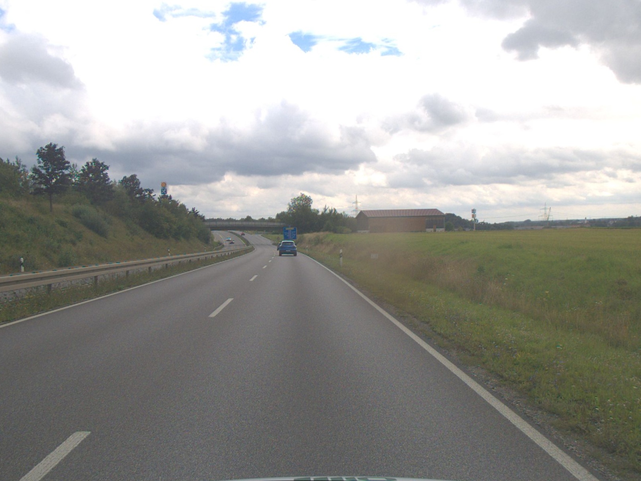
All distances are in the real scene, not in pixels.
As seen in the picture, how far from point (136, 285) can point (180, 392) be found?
17448 millimetres

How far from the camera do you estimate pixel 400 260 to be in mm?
38634

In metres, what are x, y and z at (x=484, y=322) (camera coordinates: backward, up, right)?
(-13.02, -1.56, 3.28)

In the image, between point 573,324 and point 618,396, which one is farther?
point 573,324

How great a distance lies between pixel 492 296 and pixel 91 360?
43.6 feet

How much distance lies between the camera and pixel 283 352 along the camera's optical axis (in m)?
8.93

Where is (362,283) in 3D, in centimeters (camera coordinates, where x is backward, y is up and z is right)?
(-2349, -149, 152)

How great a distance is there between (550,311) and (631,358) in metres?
5.33

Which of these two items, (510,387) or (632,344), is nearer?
(510,387)

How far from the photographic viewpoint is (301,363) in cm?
803

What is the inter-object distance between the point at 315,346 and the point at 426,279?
18695 millimetres

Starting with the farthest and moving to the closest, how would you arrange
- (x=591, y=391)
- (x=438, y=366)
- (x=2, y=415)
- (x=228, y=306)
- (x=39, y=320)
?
(x=228, y=306) → (x=39, y=320) → (x=438, y=366) → (x=591, y=391) → (x=2, y=415)

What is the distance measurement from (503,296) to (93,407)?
1432cm

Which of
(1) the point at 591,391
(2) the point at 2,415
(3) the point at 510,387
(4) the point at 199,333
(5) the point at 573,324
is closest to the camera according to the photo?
(2) the point at 2,415

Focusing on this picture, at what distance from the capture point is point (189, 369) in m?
7.62

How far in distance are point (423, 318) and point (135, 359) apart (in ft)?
21.3

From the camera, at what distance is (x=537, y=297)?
17121 millimetres

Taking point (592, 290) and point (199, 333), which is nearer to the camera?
point (199, 333)

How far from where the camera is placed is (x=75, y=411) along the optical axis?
579 cm

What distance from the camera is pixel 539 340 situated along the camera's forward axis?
10723mm

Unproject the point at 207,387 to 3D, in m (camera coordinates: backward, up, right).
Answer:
(-6.76, -1.47, -1.18)

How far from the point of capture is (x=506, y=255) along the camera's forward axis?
2436cm

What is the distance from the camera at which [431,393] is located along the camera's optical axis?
6.56 metres
